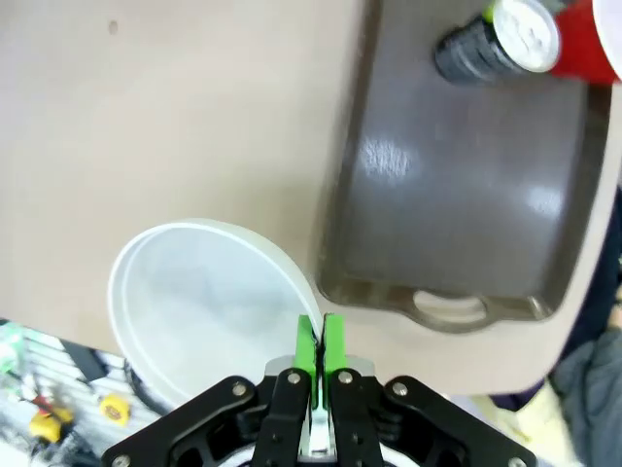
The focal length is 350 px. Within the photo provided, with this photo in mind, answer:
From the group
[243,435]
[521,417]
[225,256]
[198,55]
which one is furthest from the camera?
[521,417]

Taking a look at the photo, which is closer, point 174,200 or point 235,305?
point 235,305

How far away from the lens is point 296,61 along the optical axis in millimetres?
275

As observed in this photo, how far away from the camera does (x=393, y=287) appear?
1.093ft

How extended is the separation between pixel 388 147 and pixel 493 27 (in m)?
0.146

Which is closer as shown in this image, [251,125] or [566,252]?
[251,125]

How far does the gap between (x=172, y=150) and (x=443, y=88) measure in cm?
24.9

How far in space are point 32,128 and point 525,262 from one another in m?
0.547

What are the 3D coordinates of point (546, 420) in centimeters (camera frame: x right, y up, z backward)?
(71.0, -54.3, -79.9)

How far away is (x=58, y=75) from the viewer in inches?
10.30

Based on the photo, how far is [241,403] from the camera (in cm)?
9.5

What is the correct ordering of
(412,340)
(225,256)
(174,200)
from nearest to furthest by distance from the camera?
(225,256) → (174,200) → (412,340)

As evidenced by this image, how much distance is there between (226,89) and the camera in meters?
0.280

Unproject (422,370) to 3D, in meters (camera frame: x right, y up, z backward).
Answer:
(0.126, -0.147, -0.371)

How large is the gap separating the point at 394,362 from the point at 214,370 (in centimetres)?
24.3

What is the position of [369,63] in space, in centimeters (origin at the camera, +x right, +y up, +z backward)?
(4.9, 15.0, -27.0)

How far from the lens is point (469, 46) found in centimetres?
19.9

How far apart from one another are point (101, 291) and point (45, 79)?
238 millimetres

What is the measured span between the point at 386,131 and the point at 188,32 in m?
0.198

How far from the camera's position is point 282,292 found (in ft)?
0.549

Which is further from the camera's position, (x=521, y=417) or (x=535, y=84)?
(x=521, y=417)

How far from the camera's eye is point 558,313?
36.2 cm

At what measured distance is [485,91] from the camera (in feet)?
0.916
